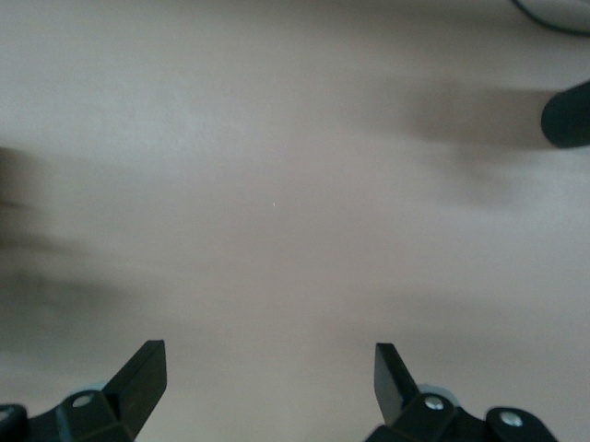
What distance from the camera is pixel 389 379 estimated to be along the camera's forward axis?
4.92 inches

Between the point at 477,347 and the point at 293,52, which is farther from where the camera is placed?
the point at 477,347

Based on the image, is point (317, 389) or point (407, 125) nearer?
point (407, 125)

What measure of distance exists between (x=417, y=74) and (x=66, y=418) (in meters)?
0.62

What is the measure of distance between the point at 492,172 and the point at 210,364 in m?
0.59

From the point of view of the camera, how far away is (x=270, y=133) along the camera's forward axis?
1.943ft

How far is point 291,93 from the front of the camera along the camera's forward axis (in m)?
0.59

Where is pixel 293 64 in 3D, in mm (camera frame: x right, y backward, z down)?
(-6, -581, -258)

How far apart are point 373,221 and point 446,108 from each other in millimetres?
220

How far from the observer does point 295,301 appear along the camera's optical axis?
61.7 cm

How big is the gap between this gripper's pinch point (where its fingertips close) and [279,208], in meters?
0.45

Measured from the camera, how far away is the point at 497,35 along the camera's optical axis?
570 millimetres

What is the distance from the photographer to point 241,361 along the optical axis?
629 mm

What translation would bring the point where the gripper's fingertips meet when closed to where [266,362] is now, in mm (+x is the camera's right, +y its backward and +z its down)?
(-43, -465, 188)

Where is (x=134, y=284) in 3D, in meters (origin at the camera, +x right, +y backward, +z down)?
(-0.285, -0.621, 0.108)

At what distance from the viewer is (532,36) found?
569 mm

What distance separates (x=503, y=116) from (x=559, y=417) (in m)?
0.54

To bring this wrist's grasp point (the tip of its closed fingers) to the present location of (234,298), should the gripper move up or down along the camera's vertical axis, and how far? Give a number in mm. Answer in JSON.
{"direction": "down", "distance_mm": 73}

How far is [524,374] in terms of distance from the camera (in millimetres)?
620

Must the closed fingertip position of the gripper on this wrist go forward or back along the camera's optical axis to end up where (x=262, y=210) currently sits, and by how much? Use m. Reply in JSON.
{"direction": "forward", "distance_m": 0.440}

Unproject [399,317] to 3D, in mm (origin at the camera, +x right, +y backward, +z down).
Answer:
(177, -616, 164)

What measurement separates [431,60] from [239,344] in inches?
22.82

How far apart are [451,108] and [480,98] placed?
0.05 meters

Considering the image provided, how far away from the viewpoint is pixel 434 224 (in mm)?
600
